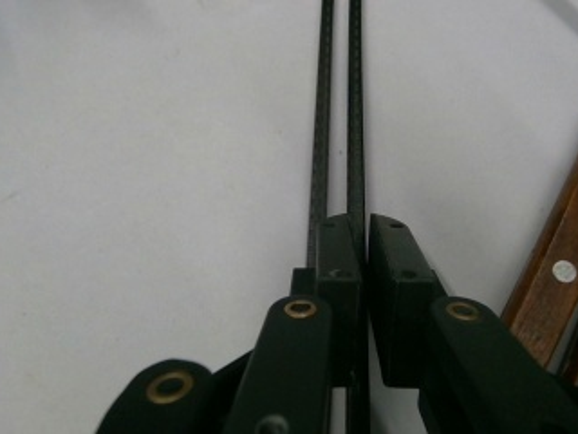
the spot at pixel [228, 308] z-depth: 4.5 inches
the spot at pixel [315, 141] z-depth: 5.1 inches
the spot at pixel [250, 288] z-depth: 4.5 inches
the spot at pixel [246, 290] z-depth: 4.5 inches
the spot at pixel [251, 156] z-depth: 5.1 inches
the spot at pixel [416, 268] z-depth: 2.9 inches
